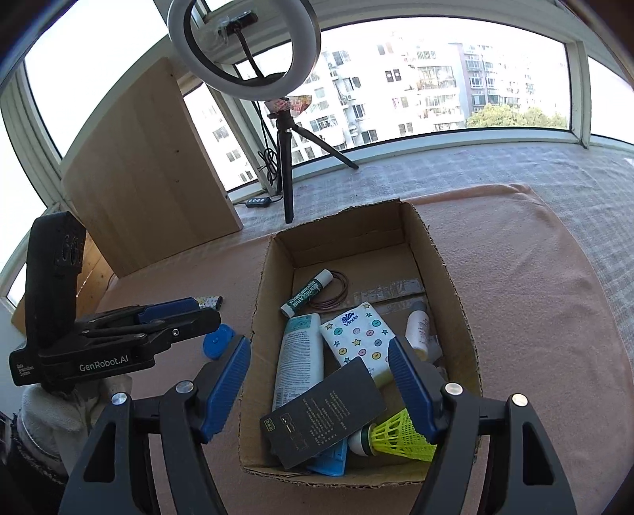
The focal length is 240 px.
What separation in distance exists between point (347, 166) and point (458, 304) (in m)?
0.43

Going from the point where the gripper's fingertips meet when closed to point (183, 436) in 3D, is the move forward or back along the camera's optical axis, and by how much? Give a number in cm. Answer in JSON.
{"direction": "back", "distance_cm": 8.0}

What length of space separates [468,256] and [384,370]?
0.17 metres

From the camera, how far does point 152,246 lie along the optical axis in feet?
1.71

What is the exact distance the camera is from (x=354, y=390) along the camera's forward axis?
171 mm

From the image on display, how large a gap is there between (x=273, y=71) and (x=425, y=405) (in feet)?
1.40

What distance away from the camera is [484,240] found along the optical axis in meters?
0.25

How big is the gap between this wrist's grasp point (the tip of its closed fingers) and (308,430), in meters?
0.09

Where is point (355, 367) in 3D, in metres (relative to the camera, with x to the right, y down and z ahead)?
(0.029, 0.073, 0.182)

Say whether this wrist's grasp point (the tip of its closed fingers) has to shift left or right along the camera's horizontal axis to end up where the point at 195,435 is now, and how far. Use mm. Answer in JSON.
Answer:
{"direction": "left", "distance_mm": 38}

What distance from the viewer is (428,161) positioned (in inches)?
16.19

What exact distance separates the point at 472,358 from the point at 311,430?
0.418ft

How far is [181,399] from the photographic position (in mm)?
64

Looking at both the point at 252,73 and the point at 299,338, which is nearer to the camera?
the point at 299,338

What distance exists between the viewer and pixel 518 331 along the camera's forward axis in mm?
173

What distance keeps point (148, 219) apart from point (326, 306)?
48.8cm

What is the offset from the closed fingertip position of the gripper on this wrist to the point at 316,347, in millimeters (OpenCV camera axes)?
(-2, 30, 88)

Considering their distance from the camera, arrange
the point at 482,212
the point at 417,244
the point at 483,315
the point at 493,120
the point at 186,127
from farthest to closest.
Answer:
the point at 493,120 > the point at 186,127 > the point at 482,212 > the point at 417,244 > the point at 483,315

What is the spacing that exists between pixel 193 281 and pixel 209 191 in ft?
0.57

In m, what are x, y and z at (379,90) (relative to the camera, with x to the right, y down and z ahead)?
(0.128, -0.386, 0.392)

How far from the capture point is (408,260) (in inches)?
10.64

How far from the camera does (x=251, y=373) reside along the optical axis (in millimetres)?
187

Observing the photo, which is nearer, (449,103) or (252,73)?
(252,73)

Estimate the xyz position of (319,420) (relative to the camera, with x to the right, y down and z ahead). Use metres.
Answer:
(0.001, 0.111, 0.163)

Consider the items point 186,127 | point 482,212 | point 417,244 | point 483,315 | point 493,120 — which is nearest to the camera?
point 483,315

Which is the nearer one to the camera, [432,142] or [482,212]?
[482,212]

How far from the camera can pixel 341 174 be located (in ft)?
1.57
